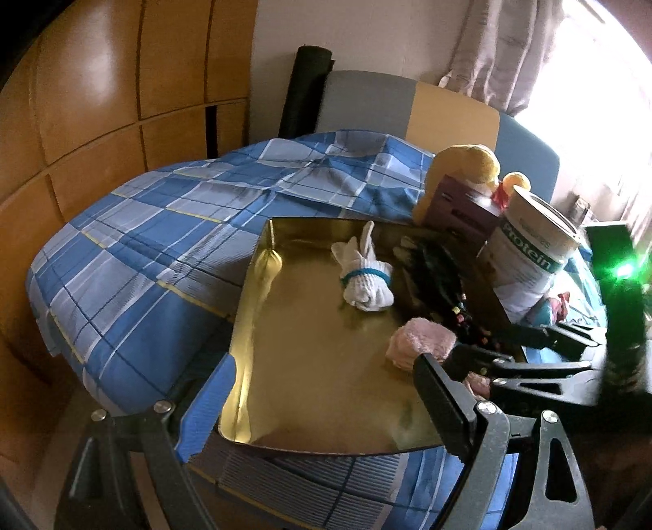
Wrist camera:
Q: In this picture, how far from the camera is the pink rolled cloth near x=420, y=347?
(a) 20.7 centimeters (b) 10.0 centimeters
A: (a)
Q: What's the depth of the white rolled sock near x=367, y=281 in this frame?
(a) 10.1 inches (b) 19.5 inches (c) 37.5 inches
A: (a)
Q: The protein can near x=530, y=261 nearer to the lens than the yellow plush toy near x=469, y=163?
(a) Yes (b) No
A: (a)
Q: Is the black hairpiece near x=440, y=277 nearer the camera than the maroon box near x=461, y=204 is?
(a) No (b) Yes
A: (b)
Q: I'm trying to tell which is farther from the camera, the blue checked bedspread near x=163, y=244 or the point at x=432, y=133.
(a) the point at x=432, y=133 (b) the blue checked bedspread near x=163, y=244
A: (a)
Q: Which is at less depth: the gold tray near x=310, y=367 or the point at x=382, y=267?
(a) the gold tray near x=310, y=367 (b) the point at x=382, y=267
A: (a)
